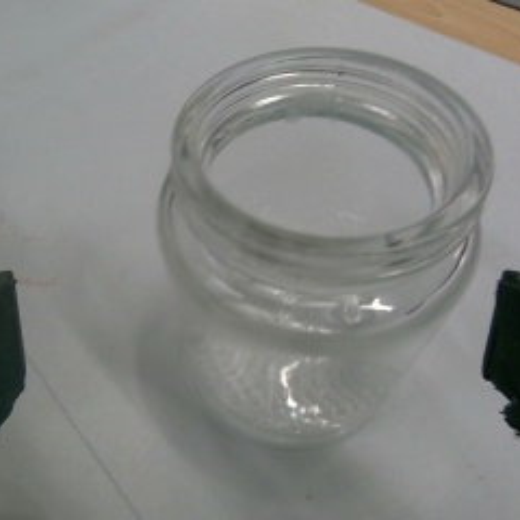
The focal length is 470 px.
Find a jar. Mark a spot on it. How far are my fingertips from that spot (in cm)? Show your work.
Where the fingertips would meet: pixel (246, 287), depth ~ 11.2 cm
Jar: pixel (304, 369), depth ~ 17.0 cm
Ahead = object depth - fingertip depth = 17.0 - 11.2 = 5.8 cm
Right of the fingertips ~ 2.5 cm
Down from the fingertips ~ 3.3 cm
Straight-line distance = sqrt(ahead**2 + right**2 + down**2) = sqrt(5.8**2 + 2.5**2 + 3.3**2) = 7.1 cm
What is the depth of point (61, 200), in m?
0.23
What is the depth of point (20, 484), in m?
0.15
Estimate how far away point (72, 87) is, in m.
0.28
